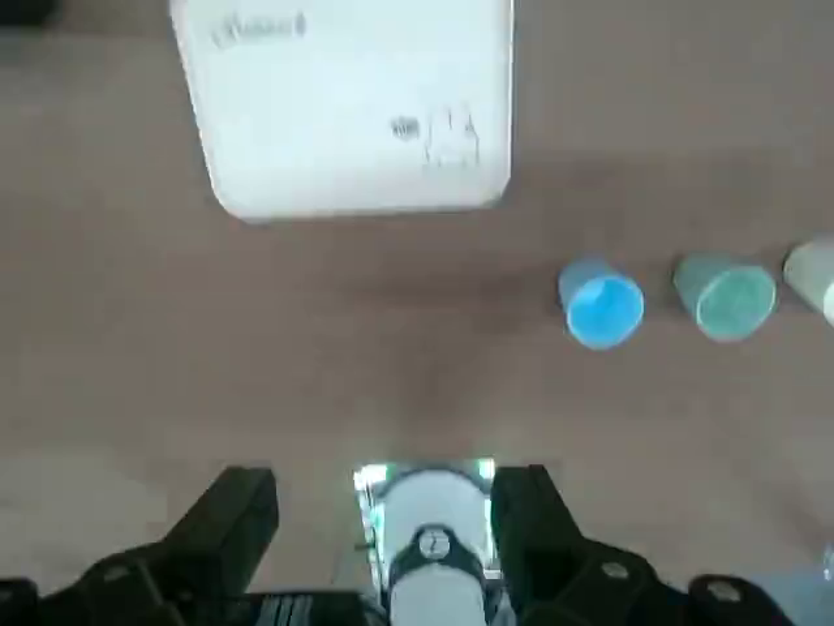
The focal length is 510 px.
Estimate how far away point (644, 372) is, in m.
0.63
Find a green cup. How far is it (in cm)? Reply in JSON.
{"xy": [723, 296], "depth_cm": 53.0}
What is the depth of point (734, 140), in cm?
50.8
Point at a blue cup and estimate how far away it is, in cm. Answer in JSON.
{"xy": [600, 301], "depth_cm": 52.5}
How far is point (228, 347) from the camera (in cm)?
61.4
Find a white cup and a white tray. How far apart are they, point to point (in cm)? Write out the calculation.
White cup: at (813, 278), depth ≈ 52.1 cm
White tray: at (326, 125), depth ≈ 50.2 cm
Gap in the image plane ≈ 52.6 cm
Depth gap = 52.1 - 50.2 = 1.9 cm
Distance = √(gap in the image plane² + depth gap²) = √(52.6² + 1.9²) = 52.6 cm
